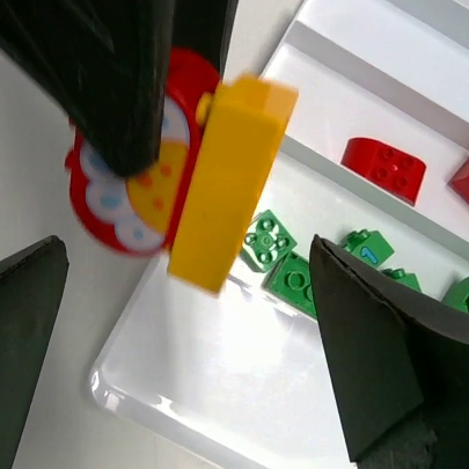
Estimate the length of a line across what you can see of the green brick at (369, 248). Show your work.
Physical size ≈ 2.7 cm
Edges: (353, 232), (383, 261)
Size in the image = √((383 - 353)² + (261 - 232)²) = 42 px
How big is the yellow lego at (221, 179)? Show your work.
Physical size ≈ 6.8 cm
Edges: (186, 279), (257, 79)
Size in the image = √((257 - 186)² + (279 - 79)²) = 212 px
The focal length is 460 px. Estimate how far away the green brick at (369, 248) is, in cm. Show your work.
Distance from the camera = focal length × physical size / size in the image = 460 × 2.7 / 42 = 29.6 cm
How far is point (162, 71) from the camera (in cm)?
11.4
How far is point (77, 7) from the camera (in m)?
0.107
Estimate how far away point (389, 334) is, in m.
0.086
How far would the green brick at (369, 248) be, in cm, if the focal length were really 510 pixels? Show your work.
Distance from the camera = focal length × physical size / size in the image = 510 × 2.7 / 42 = 32.8 cm
